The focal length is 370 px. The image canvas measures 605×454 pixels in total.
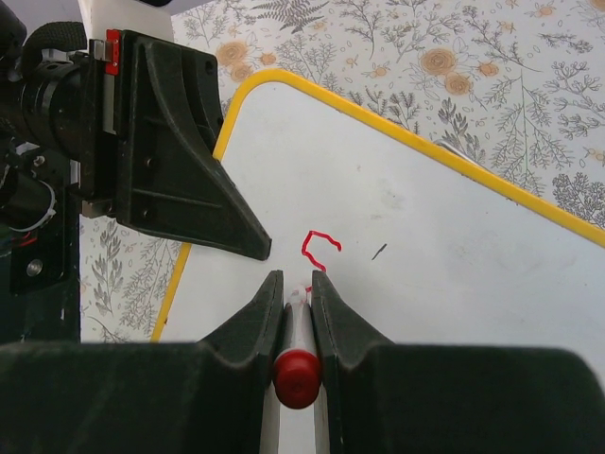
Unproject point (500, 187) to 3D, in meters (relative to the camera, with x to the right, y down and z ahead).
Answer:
(0.084, -0.018, 0.157)

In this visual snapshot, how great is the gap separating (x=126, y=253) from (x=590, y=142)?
49.4 cm

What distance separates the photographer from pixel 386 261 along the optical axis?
17.9 cm

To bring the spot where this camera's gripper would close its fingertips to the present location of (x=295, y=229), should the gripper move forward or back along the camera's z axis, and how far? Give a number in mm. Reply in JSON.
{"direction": "forward", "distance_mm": 45}

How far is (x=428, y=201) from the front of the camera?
0.17 meters

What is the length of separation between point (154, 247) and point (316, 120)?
0.963 ft

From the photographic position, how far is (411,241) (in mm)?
174

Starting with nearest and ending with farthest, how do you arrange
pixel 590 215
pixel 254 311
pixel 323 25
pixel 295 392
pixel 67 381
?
pixel 67 381
pixel 295 392
pixel 254 311
pixel 590 215
pixel 323 25

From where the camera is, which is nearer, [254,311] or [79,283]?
[254,311]

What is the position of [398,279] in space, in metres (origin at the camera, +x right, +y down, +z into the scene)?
(0.046, 0.023, 0.179)

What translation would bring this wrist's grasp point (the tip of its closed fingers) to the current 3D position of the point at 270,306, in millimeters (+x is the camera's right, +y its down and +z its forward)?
(-8, 3, -43)

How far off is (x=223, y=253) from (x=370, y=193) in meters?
0.09

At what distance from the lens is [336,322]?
0.10 meters

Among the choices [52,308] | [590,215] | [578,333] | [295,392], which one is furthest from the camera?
[52,308]

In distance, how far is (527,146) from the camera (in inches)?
14.63

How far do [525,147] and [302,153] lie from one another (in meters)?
0.30

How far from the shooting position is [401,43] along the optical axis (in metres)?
0.45

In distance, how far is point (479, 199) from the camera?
16.1 cm

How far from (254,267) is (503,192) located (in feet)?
0.42

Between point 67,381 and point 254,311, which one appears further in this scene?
point 254,311

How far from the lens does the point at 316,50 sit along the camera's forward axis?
18.46 inches

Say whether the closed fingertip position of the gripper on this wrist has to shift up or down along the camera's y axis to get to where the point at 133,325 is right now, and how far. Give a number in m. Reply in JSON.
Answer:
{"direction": "down", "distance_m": 0.078}

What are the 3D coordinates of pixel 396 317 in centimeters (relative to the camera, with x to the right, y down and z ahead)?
(4.6, 4.2, 18.2)

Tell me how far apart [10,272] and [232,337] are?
46.9 centimetres

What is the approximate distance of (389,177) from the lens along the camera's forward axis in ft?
0.56

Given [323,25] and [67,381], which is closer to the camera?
[67,381]

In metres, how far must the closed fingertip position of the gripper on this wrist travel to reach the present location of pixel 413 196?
0.07
